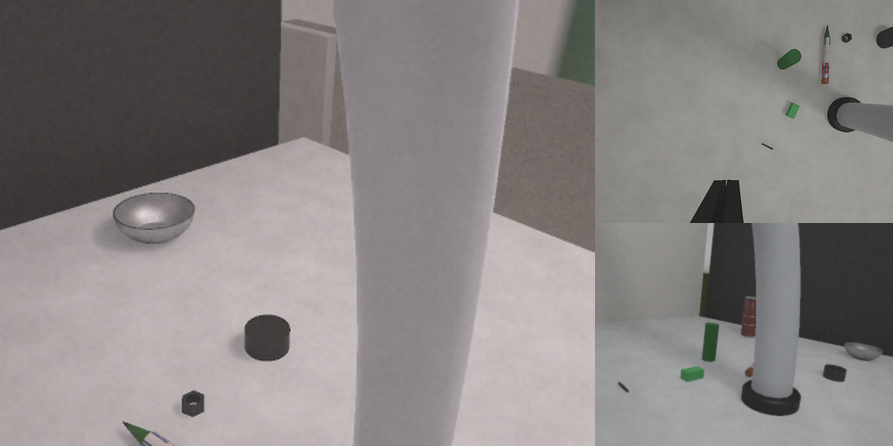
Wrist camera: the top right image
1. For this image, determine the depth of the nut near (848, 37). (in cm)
~43.7 cm
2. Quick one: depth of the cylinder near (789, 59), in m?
~0.357 m
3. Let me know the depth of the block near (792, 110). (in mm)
~431 mm
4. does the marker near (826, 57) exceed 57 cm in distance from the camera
No
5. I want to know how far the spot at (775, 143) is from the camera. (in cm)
~45.3 cm
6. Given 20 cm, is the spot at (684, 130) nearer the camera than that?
No
